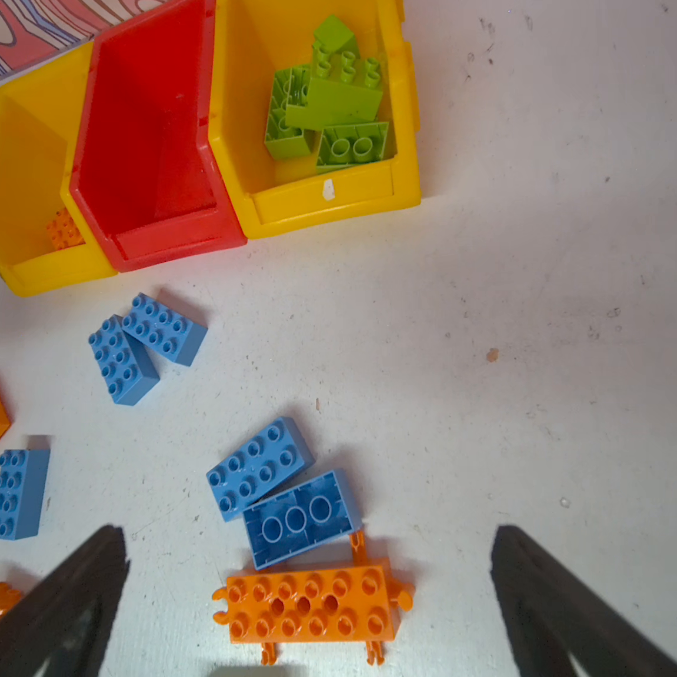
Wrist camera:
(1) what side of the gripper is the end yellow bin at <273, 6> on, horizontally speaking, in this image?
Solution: left
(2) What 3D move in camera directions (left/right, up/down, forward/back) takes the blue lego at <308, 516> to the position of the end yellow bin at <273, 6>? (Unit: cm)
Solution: left: 2.7 cm; up: 33.2 cm; forward: 7.4 cm
